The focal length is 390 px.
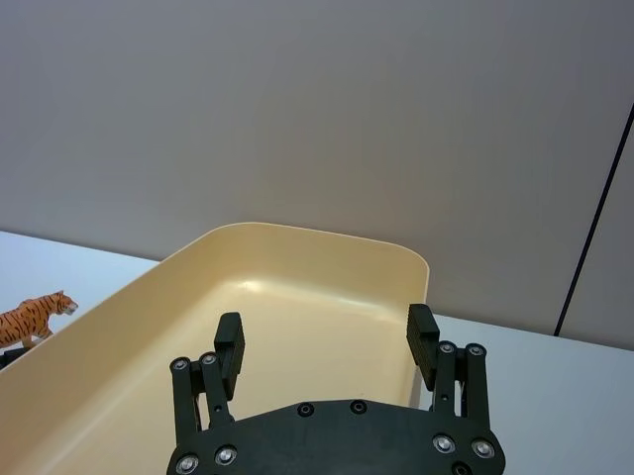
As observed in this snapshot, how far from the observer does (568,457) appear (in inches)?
11.80

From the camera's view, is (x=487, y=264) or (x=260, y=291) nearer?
(x=487, y=264)

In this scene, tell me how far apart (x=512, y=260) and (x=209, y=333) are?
1.077 ft

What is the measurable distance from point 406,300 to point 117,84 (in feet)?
1.33

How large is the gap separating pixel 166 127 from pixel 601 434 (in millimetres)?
518

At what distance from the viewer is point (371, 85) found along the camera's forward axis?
1.210ft

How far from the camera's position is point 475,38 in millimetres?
329

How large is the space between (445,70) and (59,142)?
473 millimetres

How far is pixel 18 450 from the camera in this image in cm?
26.9

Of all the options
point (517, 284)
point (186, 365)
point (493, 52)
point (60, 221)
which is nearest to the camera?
point (186, 365)

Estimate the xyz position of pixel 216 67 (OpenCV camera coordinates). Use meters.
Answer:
(-0.106, -0.176, 0.401)

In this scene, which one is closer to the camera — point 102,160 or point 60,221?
point 102,160

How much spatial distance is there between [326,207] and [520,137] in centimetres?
20.5

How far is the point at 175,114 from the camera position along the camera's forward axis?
438 mm

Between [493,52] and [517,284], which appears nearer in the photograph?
[493,52]

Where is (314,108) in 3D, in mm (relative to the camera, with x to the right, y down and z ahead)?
(-5, -131, 393)

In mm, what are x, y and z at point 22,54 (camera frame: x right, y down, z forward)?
(-349, -215, 454)

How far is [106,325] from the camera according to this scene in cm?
33.0

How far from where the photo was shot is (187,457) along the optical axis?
10.7cm

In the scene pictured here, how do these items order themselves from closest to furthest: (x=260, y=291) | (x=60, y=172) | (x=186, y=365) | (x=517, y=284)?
(x=186, y=365)
(x=517, y=284)
(x=260, y=291)
(x=60, y=172)

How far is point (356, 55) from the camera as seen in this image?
0.36 m

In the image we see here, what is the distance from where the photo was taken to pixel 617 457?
301mm

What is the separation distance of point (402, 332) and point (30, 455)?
1.081 feet
